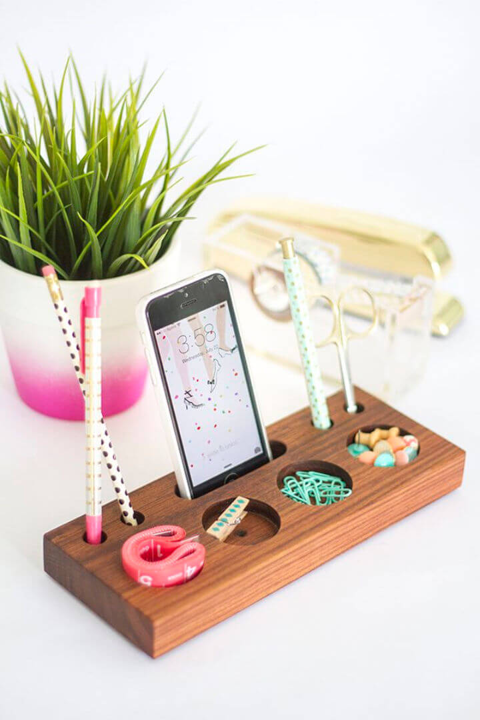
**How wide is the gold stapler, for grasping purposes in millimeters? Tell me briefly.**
Something like 39 mm.

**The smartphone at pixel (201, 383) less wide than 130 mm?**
yes

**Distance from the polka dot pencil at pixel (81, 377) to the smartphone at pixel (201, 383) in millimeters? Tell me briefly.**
Roughly 82 mm.

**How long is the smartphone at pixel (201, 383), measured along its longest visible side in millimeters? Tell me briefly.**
Maybe 113 mm.

